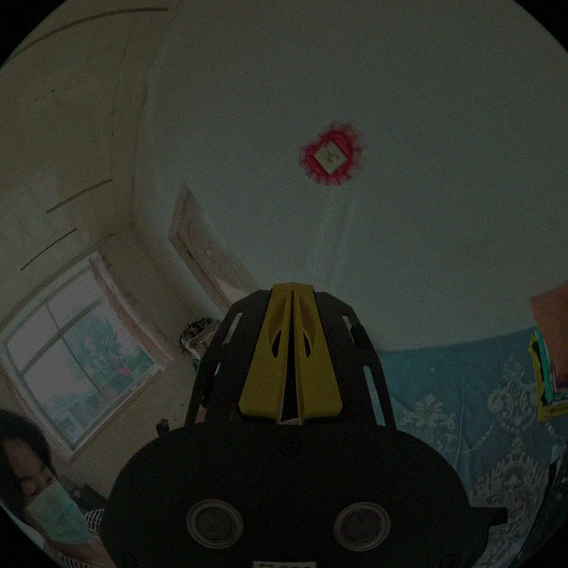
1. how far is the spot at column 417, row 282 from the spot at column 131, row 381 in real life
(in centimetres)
427 centimeters.
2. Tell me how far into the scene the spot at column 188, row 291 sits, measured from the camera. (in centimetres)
303 centimeters.
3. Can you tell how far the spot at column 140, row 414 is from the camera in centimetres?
260 centimeters.
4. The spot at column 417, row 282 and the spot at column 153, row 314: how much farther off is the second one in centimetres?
232 centimeters.
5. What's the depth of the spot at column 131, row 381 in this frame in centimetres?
279 centimeters.
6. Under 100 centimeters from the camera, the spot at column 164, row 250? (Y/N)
N.
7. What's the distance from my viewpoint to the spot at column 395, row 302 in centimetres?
98 centimeters.
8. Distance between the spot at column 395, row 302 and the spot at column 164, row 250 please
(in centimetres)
304 centimeters.
